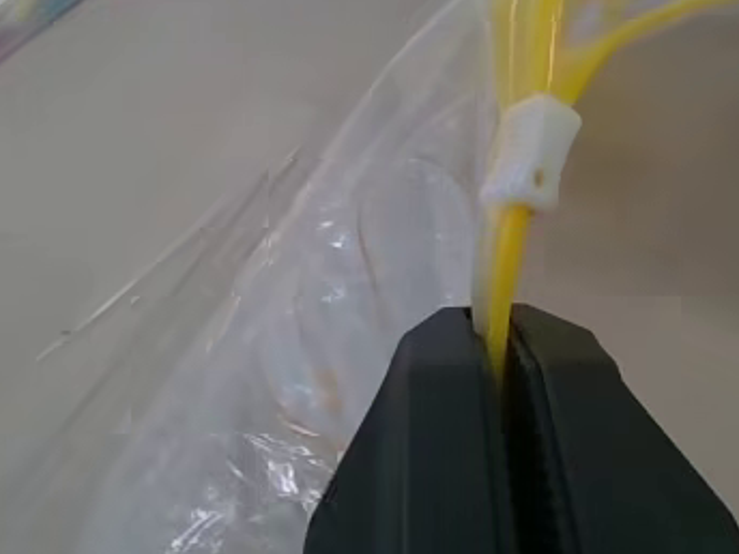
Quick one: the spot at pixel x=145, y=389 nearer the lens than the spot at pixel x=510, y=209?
No.
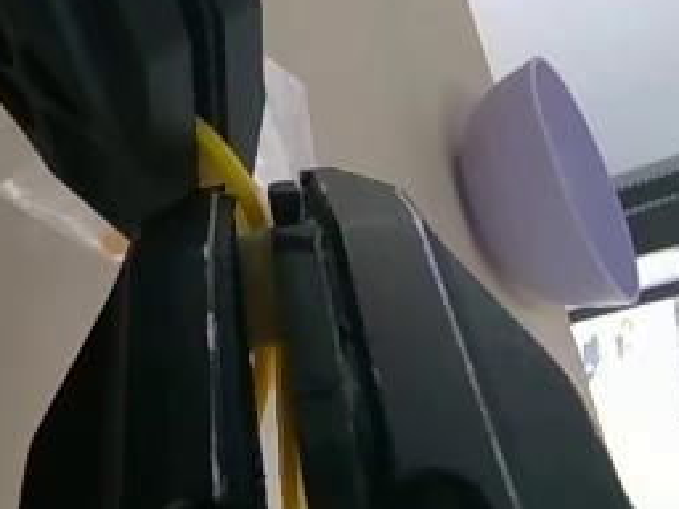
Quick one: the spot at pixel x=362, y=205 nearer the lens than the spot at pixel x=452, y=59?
Yes.
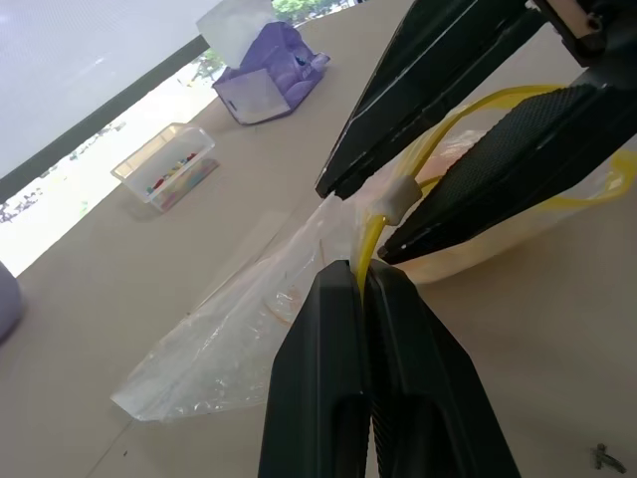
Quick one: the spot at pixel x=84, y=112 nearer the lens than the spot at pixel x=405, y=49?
No.
